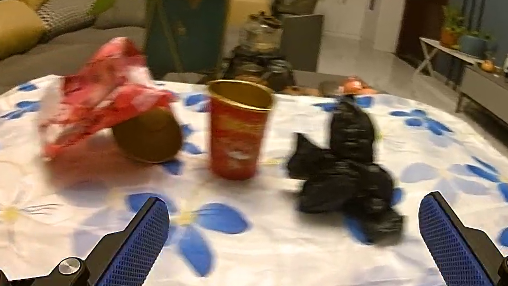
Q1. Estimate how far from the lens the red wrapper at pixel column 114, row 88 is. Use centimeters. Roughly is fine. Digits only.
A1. 23

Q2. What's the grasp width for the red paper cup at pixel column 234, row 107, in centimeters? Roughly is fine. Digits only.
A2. 5

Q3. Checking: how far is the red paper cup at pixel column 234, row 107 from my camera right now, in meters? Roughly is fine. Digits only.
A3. 0.27

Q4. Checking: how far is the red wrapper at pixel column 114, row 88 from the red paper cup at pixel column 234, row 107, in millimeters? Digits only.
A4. 103

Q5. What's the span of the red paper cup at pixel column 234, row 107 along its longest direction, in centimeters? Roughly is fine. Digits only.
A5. 10

